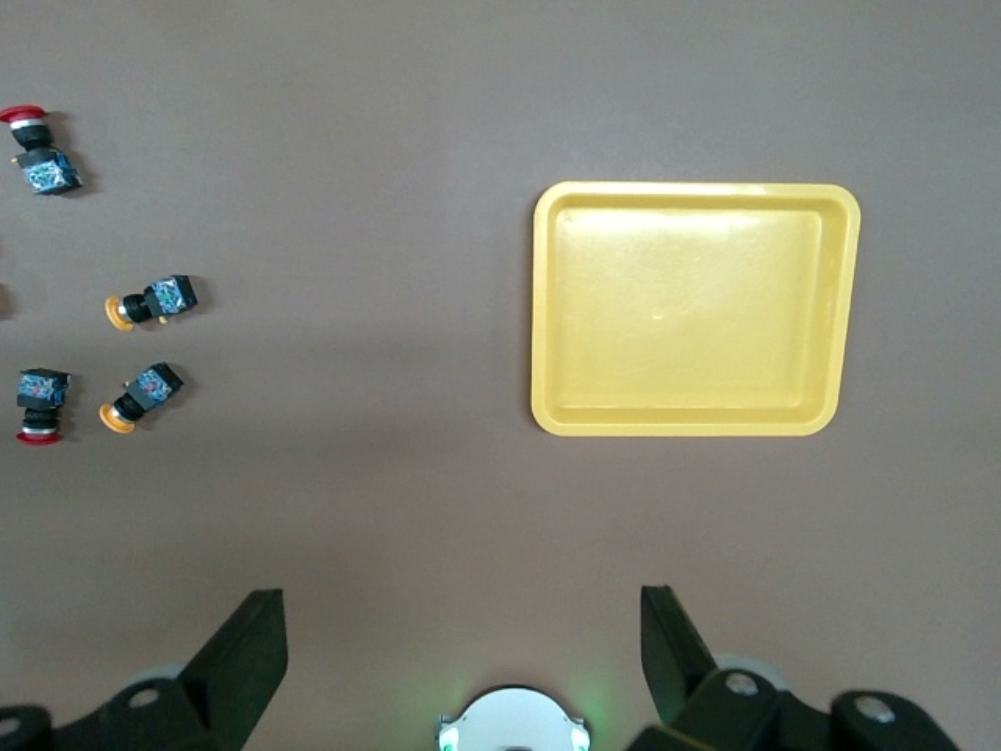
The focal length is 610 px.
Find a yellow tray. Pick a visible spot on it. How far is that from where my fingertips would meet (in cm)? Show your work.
Where the fingertips would meet: at (464, 598), depth ≈ 16.4 cm
Yellow tray: at (690, 301), depth ≈ 65.5 cm
Ahead = object depth - fingertip depth = 65.5 - 16.4 = 49.1 cm
Right of the fingertips ≈ 21.3 cm
Down from the fingertips ≈ -14.3 cm
Total distance = √(ahead² + right² + down²) = √(49.1² + 21.3² + (-14.3)²) = 55.4 cm
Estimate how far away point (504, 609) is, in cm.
73.0
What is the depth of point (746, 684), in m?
0.103
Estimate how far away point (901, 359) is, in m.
0.671
